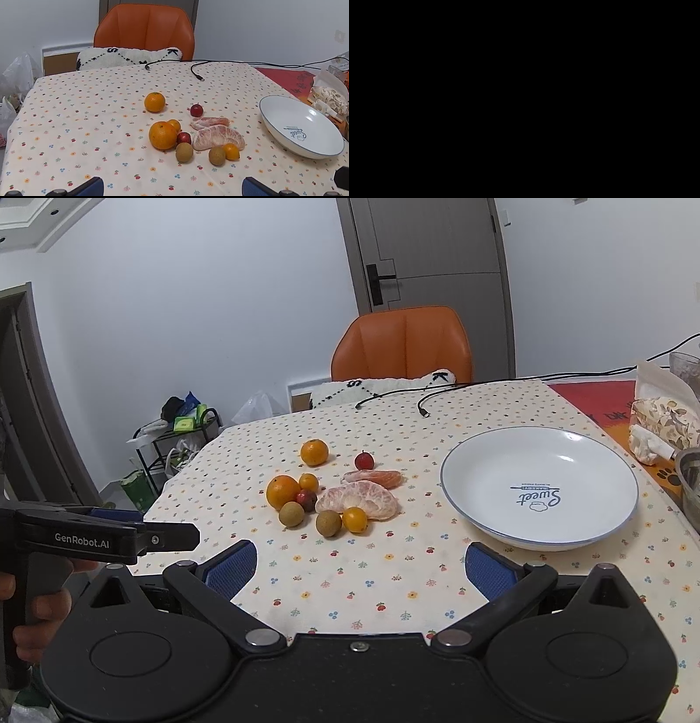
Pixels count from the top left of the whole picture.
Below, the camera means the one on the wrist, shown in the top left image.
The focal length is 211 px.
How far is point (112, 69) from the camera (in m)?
0.55
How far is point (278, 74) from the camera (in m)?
0.73
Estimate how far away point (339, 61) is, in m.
0.70
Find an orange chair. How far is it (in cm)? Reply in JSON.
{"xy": [144, 28], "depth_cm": 94.8}
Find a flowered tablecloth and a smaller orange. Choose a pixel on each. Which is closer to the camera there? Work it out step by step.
Flowered tablecloth: pixel (77, 124), depth ≈ 33.6 cm
Smaller orange: pixel (155, 102), depth ≈ 38.0 cm
Depths: 33.6 < 38.0
Closer to the camera: flowered tablecloth
